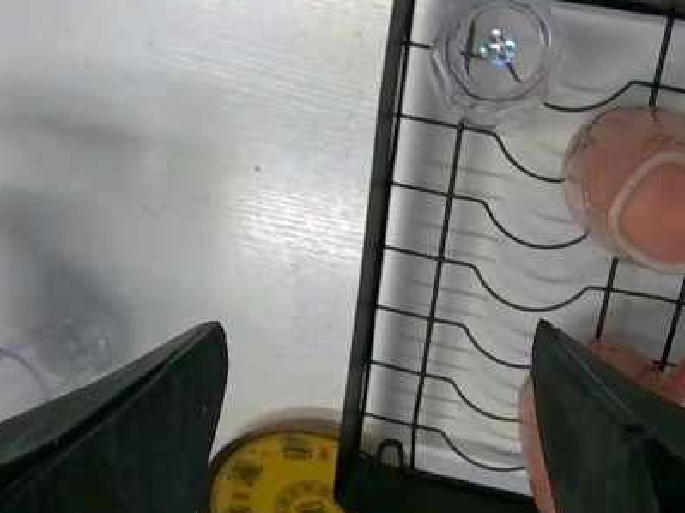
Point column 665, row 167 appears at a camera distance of 0.24 m.
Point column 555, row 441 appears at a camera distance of 0.12 m.
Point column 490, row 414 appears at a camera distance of 0.39 m.
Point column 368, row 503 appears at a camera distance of 0.38 m.
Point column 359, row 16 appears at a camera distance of 0.36 m.
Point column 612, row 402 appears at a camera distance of 0.09 m.
